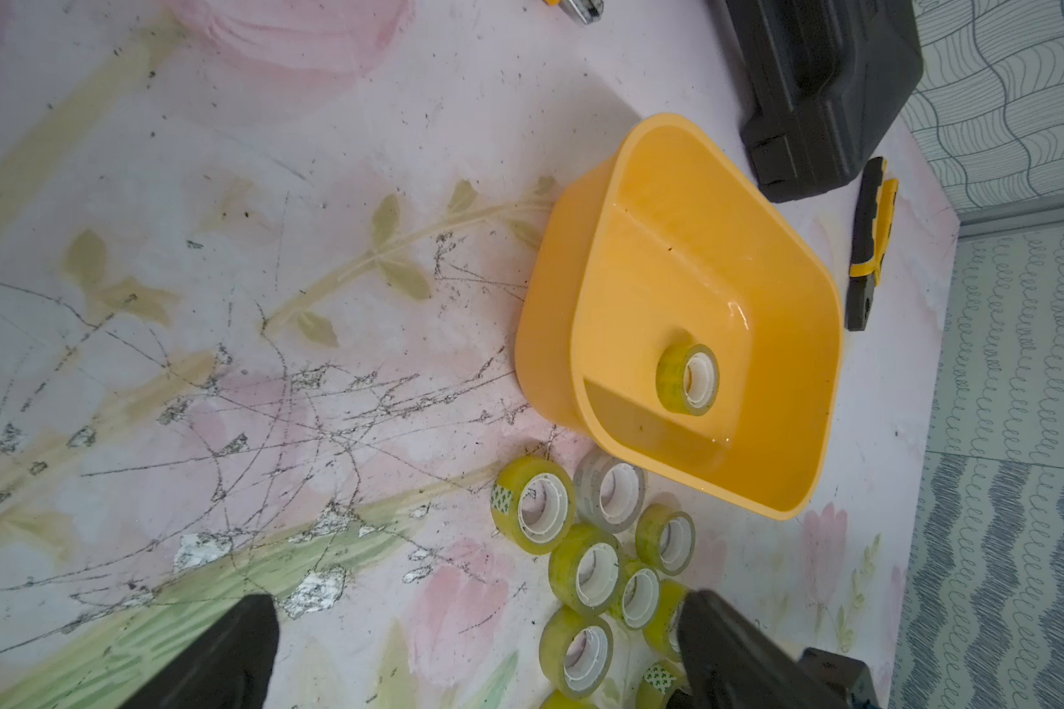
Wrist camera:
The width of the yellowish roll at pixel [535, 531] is 5.1 cm.
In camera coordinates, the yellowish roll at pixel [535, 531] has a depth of 23.8 cm.
